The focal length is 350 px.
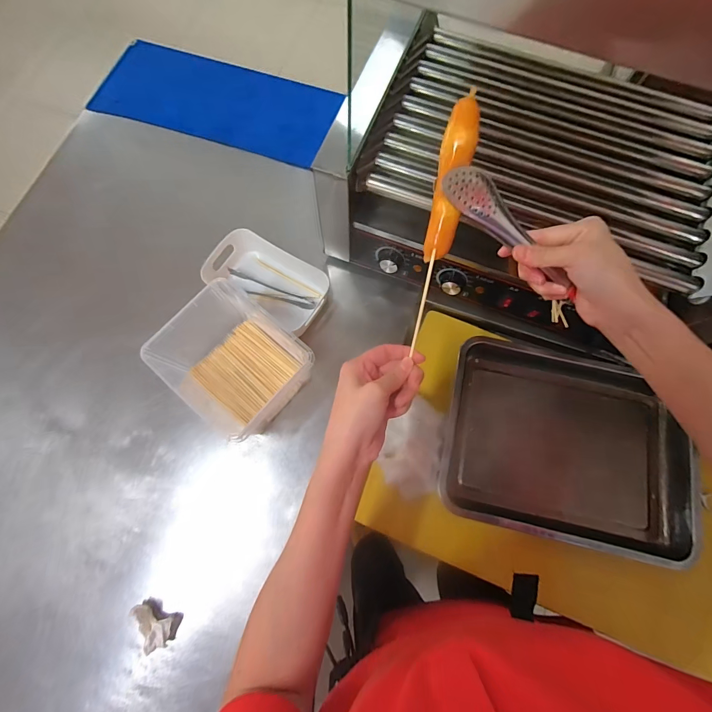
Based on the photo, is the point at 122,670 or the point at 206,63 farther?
the point at 206,63

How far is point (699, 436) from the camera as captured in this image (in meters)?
0.30

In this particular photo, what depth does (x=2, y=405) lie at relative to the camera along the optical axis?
579 millimetres

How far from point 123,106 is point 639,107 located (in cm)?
94.0

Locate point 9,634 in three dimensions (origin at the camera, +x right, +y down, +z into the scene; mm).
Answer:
(-476, 382, 486)

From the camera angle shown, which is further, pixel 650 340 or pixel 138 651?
pixel 138 651

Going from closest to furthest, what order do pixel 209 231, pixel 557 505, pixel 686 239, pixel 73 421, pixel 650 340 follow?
pixel 650 340, pixel 686 239, pixel 73 421, pixel 557 505, pixel 209 231

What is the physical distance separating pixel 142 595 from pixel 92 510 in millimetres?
146

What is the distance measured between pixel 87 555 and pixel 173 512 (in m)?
0.13

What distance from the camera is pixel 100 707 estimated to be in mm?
472

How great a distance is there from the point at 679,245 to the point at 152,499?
84.3 centimetres

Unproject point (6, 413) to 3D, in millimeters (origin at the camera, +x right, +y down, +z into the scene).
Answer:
(-570, 94, 577)

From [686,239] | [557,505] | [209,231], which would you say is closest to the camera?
[686,239]

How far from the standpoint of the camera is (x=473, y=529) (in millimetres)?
547

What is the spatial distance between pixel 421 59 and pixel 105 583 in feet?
3.03

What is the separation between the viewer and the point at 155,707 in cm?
46.9

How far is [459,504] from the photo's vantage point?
0.57 meters

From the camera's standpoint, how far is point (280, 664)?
28.2 centimetres

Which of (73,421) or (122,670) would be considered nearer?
(122,670)

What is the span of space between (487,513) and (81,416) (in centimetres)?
66.5

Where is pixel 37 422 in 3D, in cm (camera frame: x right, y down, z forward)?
(-50.9, 10.6, 56.5)

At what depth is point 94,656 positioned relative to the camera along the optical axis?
490 millimetres

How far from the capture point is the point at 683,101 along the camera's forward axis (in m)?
0.51
